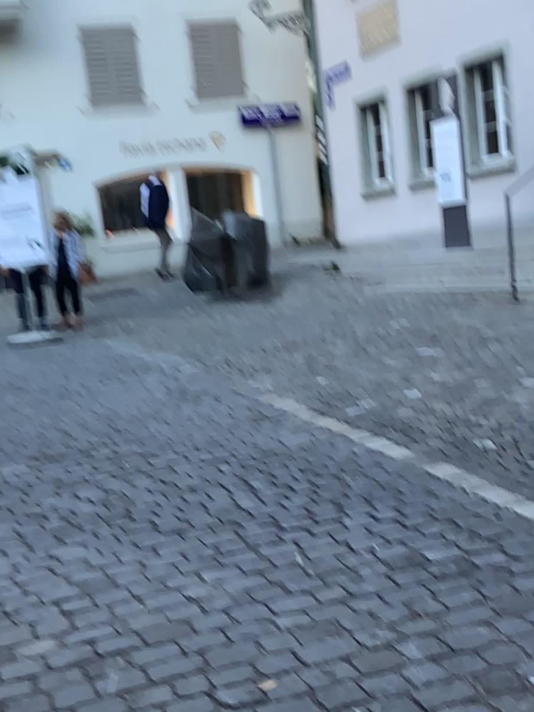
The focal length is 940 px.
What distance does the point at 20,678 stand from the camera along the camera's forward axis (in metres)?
2.67

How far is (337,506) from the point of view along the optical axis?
3909 mm

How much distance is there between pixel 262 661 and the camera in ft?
8.77

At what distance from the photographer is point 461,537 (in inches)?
137

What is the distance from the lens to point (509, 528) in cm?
354

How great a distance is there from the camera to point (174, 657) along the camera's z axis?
2.73 meters

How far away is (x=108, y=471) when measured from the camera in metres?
4.67

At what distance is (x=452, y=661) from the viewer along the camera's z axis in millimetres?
2606

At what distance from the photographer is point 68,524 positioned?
3960 mm
